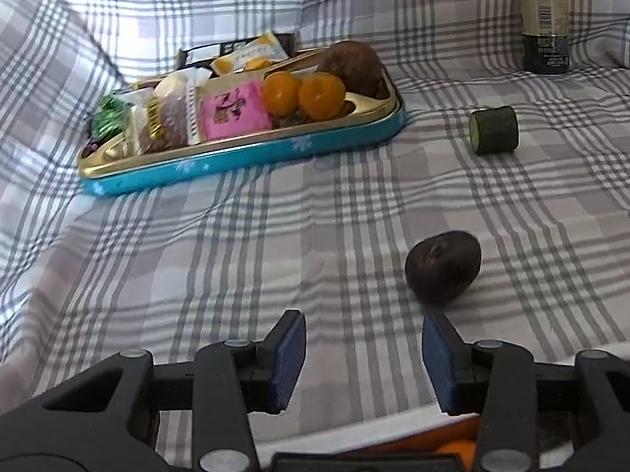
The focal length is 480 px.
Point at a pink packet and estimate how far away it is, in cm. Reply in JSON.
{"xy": [232, 109], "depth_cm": 39.8}
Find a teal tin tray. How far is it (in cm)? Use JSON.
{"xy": [234, 164], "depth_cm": 38.8}
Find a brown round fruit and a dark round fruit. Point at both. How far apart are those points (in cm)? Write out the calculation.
Brown round fruit: pixel (350, 68), depth ≈ 41.3 cm
Dark round fruit: pixel (442, 267), depth ≈ 25.2 cm
Gap across the image ≈ 16.6 cm
Depth gap = 41.3 - 25.2 = 16.1 cm
Straight-line distance = √(gap across the image² + depth gap²) = √(16.6² + 16.1²) = 23.1 cm
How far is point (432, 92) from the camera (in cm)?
47.3
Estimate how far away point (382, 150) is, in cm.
39.3
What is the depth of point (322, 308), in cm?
26.8
